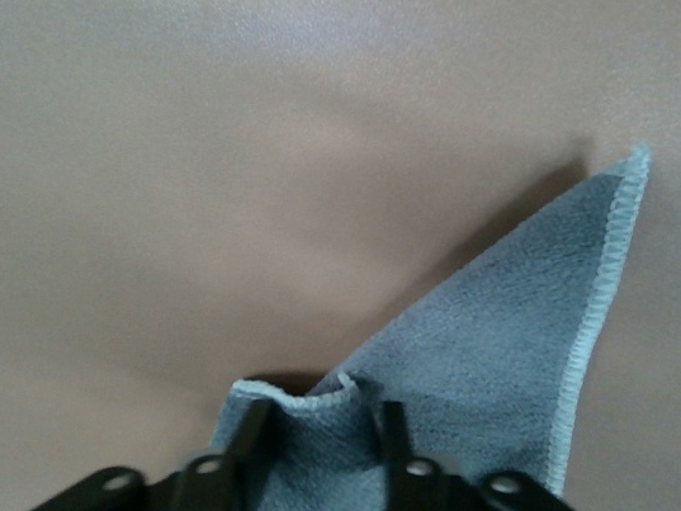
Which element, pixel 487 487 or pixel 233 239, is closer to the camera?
pixel 487 487

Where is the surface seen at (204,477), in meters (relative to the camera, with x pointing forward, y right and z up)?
(0.115, -0.031, -0.051)

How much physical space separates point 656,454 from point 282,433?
0.427ft

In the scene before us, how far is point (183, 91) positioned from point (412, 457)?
0.408ft

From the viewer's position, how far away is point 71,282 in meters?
0.179

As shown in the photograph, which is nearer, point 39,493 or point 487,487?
point 487,487

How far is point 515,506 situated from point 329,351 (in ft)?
0.277

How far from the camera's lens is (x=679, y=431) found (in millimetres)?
162

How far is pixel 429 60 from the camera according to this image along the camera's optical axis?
0.139 m

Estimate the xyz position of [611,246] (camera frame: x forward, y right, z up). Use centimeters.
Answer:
(12.7, 7.2, 0.2)

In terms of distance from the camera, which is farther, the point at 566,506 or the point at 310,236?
the point at 310,236

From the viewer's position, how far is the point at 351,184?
15.3cm

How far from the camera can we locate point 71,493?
0.109m

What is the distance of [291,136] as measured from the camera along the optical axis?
0.497 ft

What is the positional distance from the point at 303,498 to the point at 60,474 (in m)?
0.120

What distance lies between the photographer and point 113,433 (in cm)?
19.8

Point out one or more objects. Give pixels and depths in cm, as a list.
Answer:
- towel [511,326]: 14.3 cm

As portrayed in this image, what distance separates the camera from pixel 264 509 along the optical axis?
0.156 meters
